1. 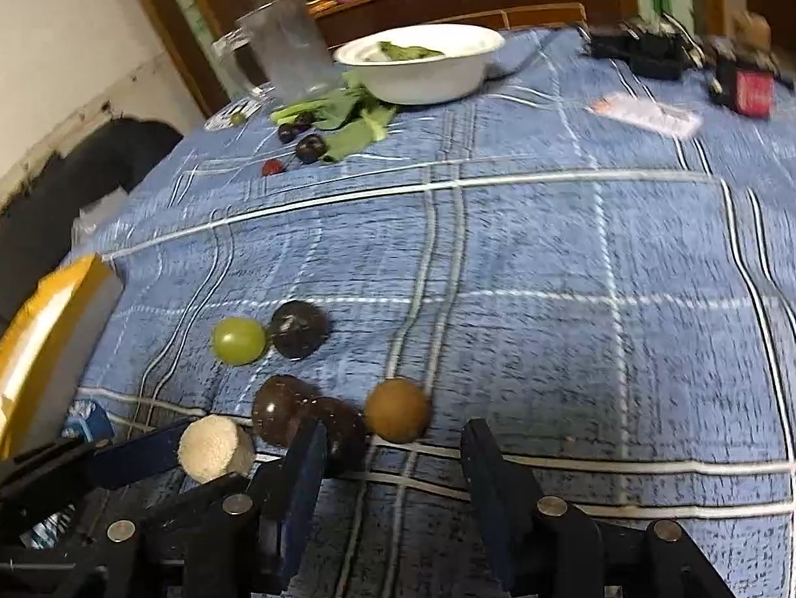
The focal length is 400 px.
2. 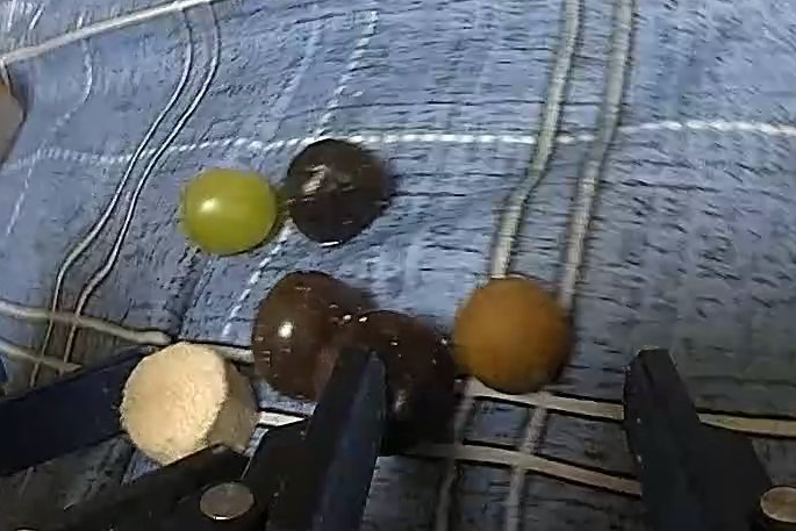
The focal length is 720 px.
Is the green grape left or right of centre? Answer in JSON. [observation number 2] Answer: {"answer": "left"}
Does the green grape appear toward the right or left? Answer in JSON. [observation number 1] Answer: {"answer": "left"}
